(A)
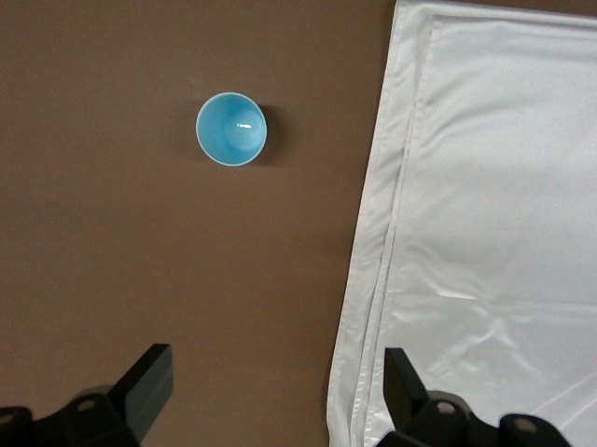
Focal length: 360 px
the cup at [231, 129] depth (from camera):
18.2 inches
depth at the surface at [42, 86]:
18.0 inches
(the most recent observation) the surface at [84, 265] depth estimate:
20.3 inches
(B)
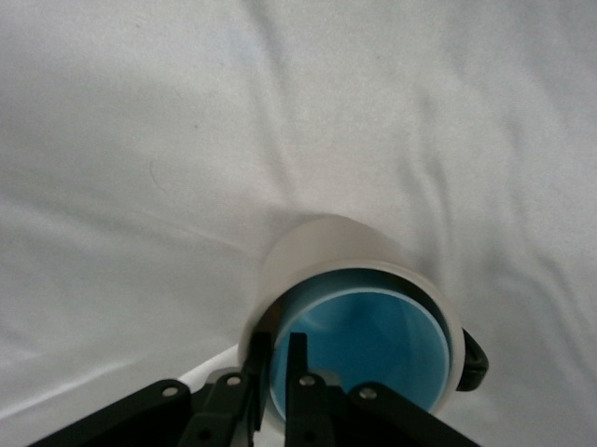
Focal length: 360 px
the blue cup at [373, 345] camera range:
8.2 inches
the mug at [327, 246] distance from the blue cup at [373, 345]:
2.9 inches
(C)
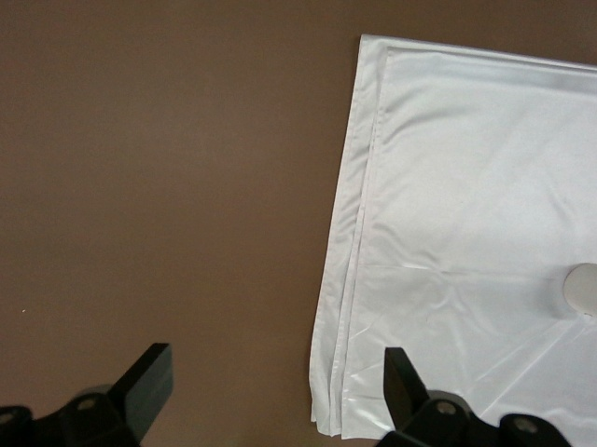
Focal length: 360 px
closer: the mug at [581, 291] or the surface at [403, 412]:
the surface at [403, 412]
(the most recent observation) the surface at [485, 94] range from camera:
22.9 inches
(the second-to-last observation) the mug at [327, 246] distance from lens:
6.9 inches
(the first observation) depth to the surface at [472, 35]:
16.7 inches
